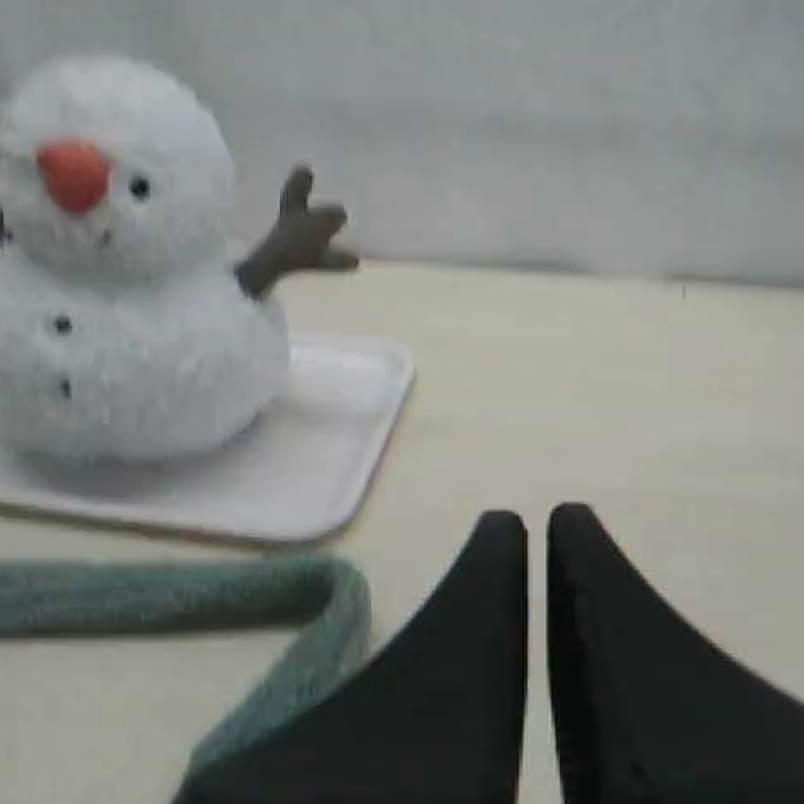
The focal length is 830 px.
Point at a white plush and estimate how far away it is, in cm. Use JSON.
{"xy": [116, 340], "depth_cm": 38.2}
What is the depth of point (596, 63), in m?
0.626
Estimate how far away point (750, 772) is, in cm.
5.4
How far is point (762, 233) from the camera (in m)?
0.686
